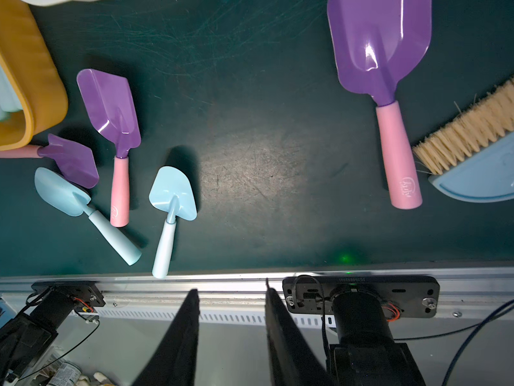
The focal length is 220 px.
Prompt: A sideways reach starts at the tan brush at (459, 142) and ends at the blue shovel at (170, 196). Which image direction is that, right or left?
Response: Left.

Prompt: If the blue shovel at (170, 196) and the purple shovel at (380, 31) were towed in a line straight toward the camera, would the purple shovel at (380, 31) be in front?
Response: Yes.

Prompt: If a grayscale depth render shows close things white and distant things black, which would be whiter, the blue shovel at (170, 196) or the tan brush at (459, 142)?
Response: The tan brush.

Prompt: When laying out callouts, which side of the blue shovel at (170, 196), right or left, is nearer the gripper?
Response: Right.

Prompt: In an image editor, if I drag the tan brush at (459, 142) horizontally until it overlaps the gripper, which direction, right or left, do I drag?
Response: Left.

